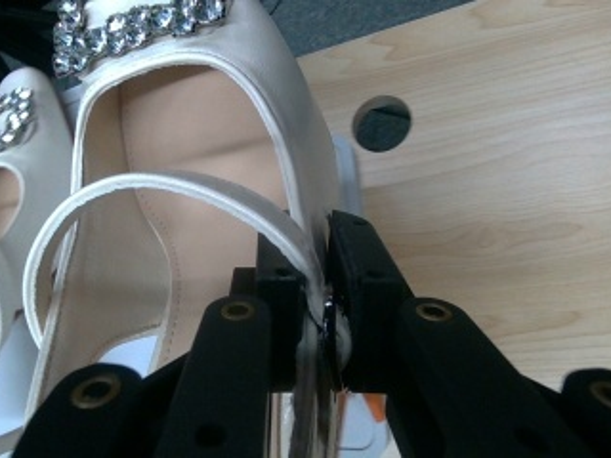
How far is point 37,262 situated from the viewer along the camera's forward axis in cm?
11.5

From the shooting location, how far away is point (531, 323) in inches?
11.75

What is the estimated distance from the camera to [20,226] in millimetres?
188

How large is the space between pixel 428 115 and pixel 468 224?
9.3 centimetres

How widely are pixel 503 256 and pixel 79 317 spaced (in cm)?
28.3

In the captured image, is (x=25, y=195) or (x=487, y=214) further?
(x=487, y=214)

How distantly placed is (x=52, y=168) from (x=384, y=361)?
204 mm

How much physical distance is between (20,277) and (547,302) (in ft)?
1.053

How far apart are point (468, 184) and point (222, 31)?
0.807ft

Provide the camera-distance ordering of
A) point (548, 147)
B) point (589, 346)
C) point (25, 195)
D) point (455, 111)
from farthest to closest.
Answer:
1. point (455, 111)
2. point (548, 147)
3. point (589, 346)
4. point (25, 195)

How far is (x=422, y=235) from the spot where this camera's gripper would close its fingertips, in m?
0.237

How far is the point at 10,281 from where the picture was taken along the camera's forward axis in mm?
178

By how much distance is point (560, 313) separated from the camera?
29.4 centimetres

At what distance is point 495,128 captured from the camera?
0.325 m

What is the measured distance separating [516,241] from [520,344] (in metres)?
0.072

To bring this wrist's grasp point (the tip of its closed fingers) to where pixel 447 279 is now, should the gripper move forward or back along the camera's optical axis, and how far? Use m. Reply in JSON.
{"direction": "forward", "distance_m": 0.208}

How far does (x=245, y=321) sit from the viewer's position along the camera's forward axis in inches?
2.68

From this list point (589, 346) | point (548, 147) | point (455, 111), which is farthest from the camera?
point (455, 111)

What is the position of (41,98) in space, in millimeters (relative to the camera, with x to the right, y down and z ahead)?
(-147, -73, 218)

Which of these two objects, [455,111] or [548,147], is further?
[455,111]

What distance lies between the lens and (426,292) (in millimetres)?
324

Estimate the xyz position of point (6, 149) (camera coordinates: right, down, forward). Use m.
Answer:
(-0.152, -0.040, 0.198)

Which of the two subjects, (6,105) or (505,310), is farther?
(505,310)

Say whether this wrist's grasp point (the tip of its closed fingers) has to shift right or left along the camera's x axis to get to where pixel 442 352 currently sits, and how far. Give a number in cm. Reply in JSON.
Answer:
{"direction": "right", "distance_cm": 2.1}

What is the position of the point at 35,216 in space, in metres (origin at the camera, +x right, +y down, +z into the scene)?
(-0.134, -0.006, 0.195)

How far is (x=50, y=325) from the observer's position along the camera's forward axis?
0.117 meters

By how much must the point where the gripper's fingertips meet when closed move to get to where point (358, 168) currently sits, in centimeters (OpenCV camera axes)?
(4.4, -5.7, 24.3)
